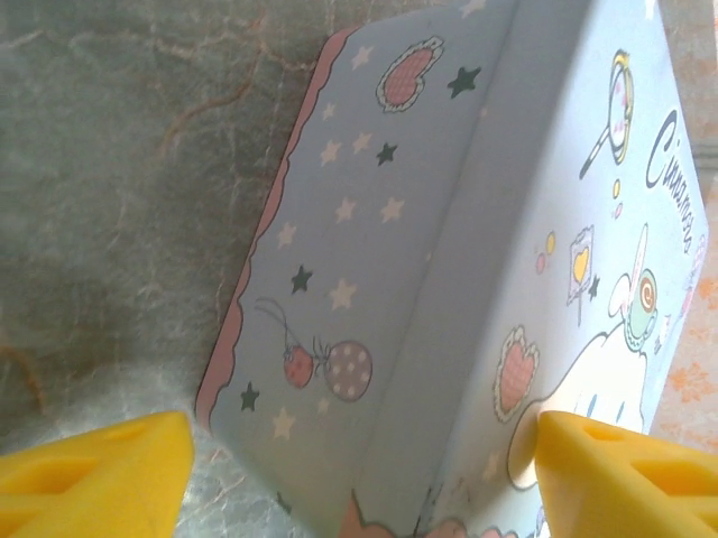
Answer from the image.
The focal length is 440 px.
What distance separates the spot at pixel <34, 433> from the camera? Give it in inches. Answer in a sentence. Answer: From where the picture was taken, the spot at pixel <34, 433> is about 3.7 inches away.
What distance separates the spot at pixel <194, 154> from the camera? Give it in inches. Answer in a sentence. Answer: From where the picture was taken, the spot at pixel <194, 154> is about 4.1 inches away.
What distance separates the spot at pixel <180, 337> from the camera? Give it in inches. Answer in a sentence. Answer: From where the picture was taken, the spot at pixel <180, 337> is about 4.4 inches away.
